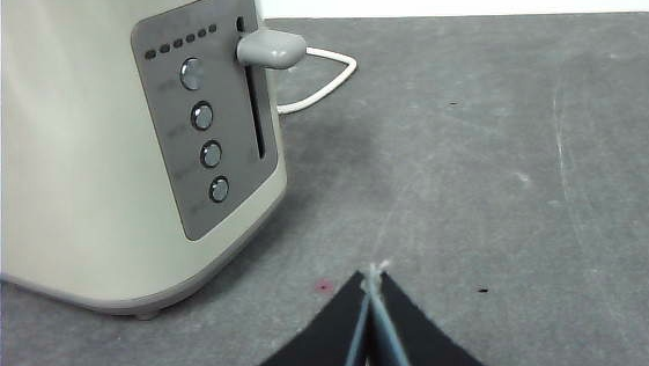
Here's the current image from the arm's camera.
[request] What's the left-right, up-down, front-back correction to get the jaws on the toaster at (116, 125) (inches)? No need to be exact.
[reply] 4 in to the left, 1 in up, 4 in forward
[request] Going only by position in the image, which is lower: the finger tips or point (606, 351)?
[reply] point (606, 351)
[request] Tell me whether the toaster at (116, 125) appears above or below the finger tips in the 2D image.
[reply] above
